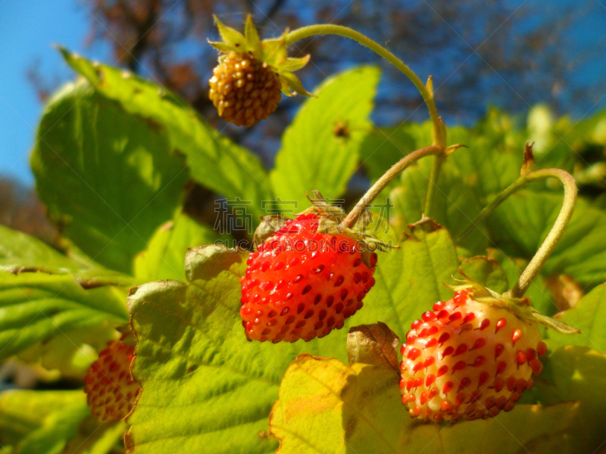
need width of the small red strawberry at (471, 357)
Use mm.
Answer:
about 13 millimeters
What's the depth of the green calyx at (326, 227) in this frame? Use mm.
Answer:
about 68 millimeters
